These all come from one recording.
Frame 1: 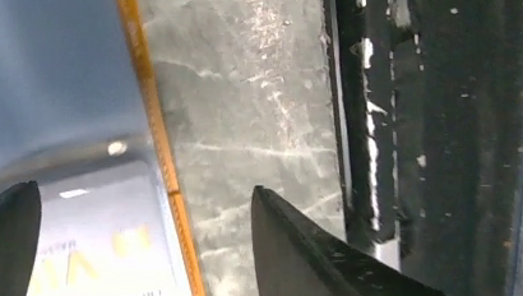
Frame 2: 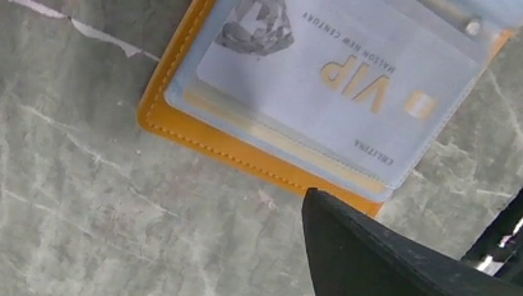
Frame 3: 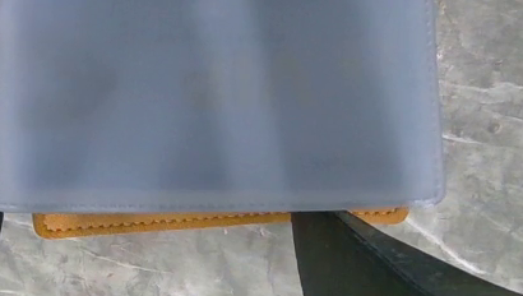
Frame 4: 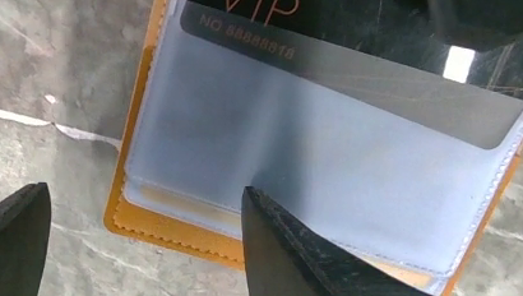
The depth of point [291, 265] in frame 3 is 17 cm.
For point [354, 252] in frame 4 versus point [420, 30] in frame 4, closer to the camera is point [420, 30] in frame 4.
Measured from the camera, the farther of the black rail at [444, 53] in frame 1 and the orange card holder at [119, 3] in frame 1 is the black rail.
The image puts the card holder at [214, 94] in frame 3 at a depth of 12 cm.
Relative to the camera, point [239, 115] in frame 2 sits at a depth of 18 cm.
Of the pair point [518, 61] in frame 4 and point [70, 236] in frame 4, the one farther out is point [70, 236] in frame 4.
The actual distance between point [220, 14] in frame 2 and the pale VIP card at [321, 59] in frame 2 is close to 4 cm.
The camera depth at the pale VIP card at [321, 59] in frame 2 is 18 cm.
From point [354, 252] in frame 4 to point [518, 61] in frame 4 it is 6 cm.
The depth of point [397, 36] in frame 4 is 14 cm.
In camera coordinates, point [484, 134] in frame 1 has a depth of 21 cm.
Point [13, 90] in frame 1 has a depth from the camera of 13 cm.
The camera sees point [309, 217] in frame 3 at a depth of 14 cm.
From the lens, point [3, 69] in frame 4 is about 15 cm away.
